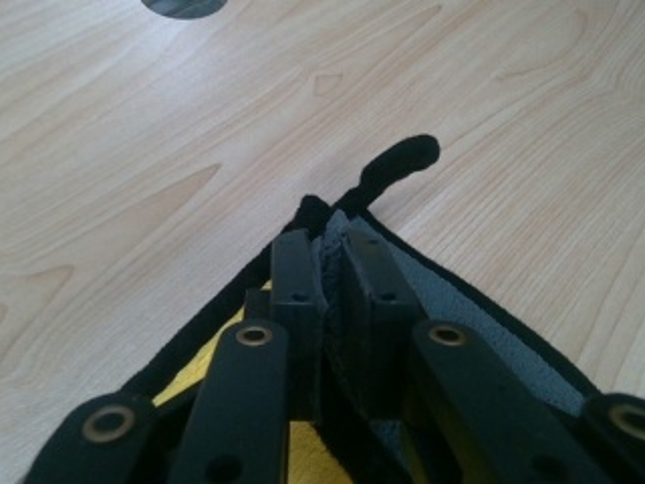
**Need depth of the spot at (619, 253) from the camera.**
approx. 207 mm

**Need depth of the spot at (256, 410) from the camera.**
approx. 56 mm

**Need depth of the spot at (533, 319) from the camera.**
approx. 183 mm

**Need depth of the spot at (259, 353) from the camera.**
approx. 68 mm

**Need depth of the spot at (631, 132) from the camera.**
approx. 246 mm

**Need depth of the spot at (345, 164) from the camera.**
approx. 200 mm

